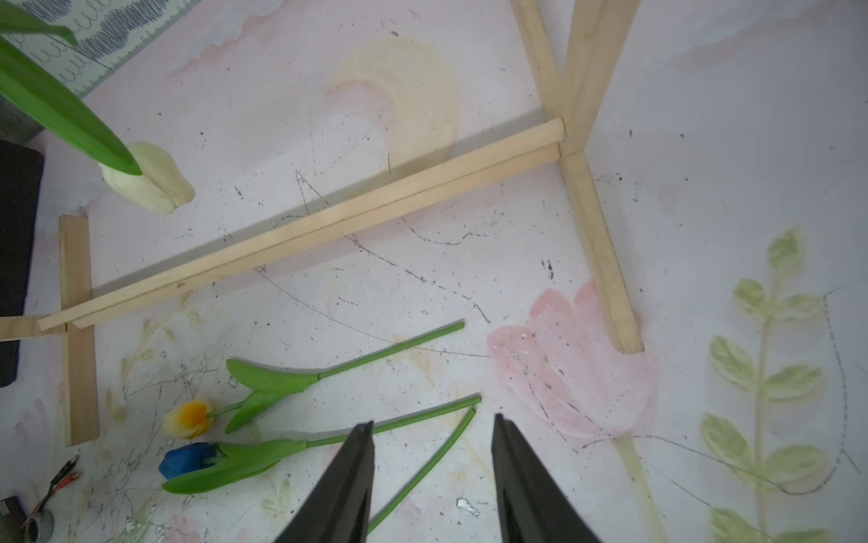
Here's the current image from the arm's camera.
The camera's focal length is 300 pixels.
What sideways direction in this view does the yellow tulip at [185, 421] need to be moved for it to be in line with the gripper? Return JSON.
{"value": "right"}

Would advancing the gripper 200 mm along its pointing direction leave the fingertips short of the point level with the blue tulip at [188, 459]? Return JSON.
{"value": false}

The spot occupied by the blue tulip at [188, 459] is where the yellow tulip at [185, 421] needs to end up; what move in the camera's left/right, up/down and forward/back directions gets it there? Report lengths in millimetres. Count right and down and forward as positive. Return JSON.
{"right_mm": 8, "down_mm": 29, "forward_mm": -7}

